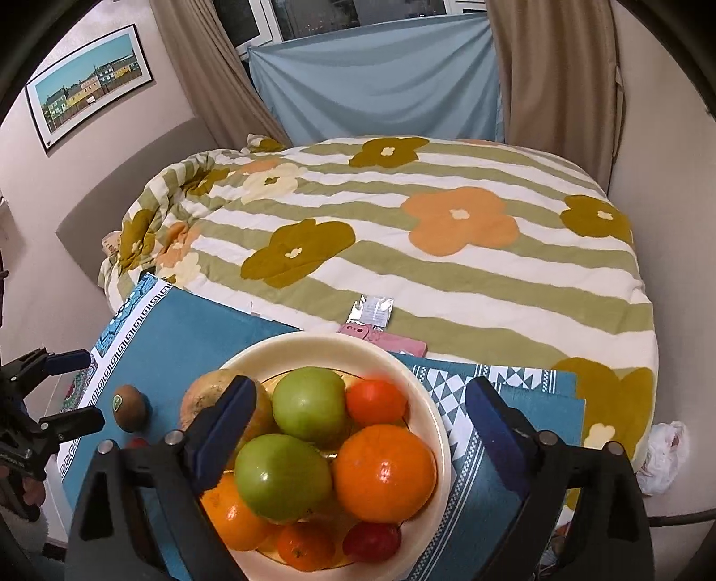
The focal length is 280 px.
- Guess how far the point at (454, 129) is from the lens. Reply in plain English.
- The point at (454, 129) has a depth from the camera of 106.4cm.
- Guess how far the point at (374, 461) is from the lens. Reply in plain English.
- The point at (374, 461) has a depth from the camera of 12.3cm.
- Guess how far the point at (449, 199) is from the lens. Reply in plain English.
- The point at (449, 199) has a depth from the camera of 63.4cm.
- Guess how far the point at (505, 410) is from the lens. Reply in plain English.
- The point at (505, 410) has a depth from the camera of 8.0cm.
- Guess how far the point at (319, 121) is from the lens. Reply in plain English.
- The point at (319, 121) has a depth from the camera of 125.6cm.
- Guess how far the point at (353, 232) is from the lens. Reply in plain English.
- The point at (353, 232) has a depth from the camera of 62.6cm.
